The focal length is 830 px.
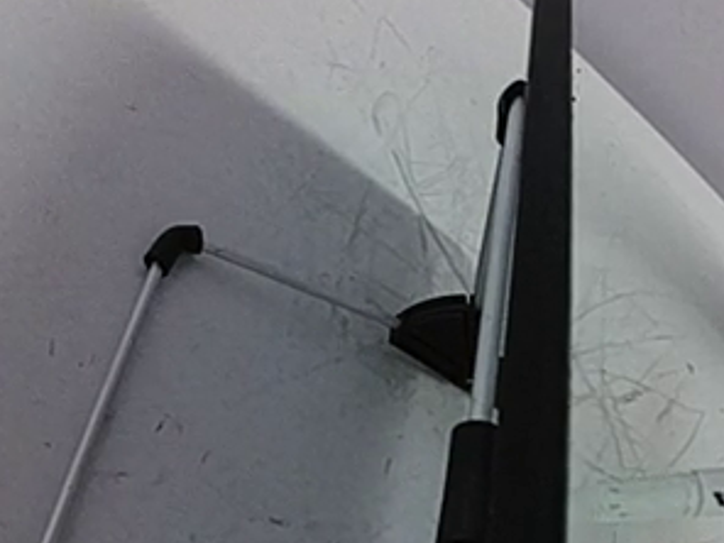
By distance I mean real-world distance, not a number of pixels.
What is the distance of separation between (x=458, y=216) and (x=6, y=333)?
9.23 inches

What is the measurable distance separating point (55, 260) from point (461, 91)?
286 mm

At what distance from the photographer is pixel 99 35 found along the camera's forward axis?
35.8 centimetres

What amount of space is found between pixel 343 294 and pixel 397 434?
0.064 metres

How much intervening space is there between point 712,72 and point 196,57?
42.4 centimetres

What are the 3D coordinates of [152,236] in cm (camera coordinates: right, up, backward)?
(-8.0, 1.4, -31.2)

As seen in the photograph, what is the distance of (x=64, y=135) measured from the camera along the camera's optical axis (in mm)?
316

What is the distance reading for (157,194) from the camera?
324 millimetres

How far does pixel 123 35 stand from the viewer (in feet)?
1.197

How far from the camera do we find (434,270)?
38.5cm

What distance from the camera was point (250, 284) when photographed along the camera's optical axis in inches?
12.71

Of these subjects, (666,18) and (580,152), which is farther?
(666,18)

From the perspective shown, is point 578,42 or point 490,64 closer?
point 490,64

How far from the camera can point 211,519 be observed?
0.257 metres

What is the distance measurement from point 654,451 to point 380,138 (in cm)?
21.2

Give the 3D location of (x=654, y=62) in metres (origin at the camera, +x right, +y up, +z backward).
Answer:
(0.229, 0.173, -0.629)

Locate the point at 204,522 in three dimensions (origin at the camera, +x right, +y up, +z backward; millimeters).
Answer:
(-52, -78, -255)

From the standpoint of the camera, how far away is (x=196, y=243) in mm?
316

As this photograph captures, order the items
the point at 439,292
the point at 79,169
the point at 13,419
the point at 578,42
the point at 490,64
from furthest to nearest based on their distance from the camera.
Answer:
the point at 578,42, the point at 490,64, the point at 439,292, the point at 79,169, the point at 13,419

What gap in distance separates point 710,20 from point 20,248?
53.4 centimetres

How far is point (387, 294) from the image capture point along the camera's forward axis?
359 mm

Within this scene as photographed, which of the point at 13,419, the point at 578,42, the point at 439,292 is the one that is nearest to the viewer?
the point at 13,419

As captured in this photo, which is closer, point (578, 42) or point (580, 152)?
point (580, 152)
